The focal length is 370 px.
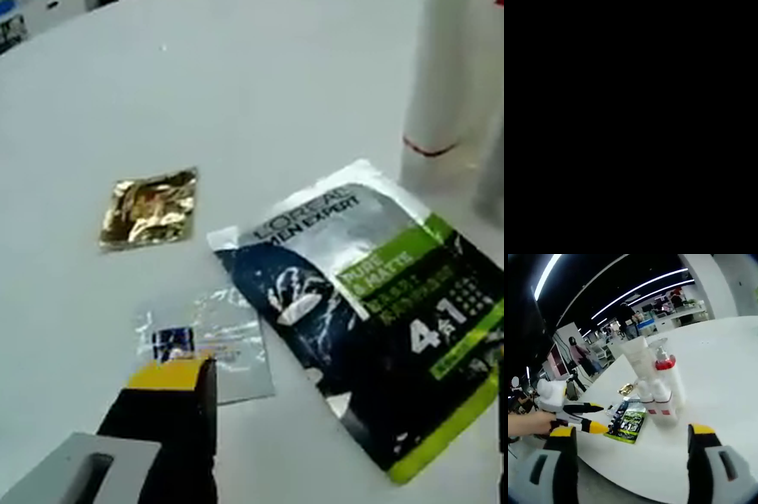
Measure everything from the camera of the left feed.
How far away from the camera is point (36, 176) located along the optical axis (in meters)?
0.286

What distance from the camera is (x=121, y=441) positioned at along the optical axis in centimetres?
7.5

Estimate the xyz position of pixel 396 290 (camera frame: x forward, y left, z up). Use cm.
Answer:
(16.7, -6.9, -2.0)

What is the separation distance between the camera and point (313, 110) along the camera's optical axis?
27.9 cm

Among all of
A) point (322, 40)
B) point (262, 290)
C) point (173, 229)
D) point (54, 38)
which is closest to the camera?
point (262, 290)

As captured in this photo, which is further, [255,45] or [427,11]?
[255,45]

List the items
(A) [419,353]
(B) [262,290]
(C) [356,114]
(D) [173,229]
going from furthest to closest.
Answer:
1. (C) [356,114]
2. (D) [173,229]
3. (B) [262,290]
4. (A) [419,353]

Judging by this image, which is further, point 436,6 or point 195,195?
point 195,195

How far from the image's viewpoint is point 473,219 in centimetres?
18.9

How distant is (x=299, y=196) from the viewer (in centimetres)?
21.9

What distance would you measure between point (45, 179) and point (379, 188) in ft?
0.893

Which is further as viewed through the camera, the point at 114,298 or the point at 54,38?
the point at 54,38

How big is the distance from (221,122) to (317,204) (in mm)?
124

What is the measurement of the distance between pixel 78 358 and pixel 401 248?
185 millimetres

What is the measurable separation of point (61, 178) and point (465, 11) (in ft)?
1.007

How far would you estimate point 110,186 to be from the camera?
0.842 ft

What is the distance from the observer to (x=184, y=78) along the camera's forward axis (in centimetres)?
35.2

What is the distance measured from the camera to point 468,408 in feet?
0.419

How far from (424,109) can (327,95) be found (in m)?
0.144

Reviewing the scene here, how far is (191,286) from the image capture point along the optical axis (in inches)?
7.63

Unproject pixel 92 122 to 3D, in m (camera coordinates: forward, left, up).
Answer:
(0.325, 0.167, 0.119)

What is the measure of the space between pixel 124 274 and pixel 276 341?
0.320 ft

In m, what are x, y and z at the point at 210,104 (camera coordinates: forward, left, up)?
(0.308, 0.042, 0.129)
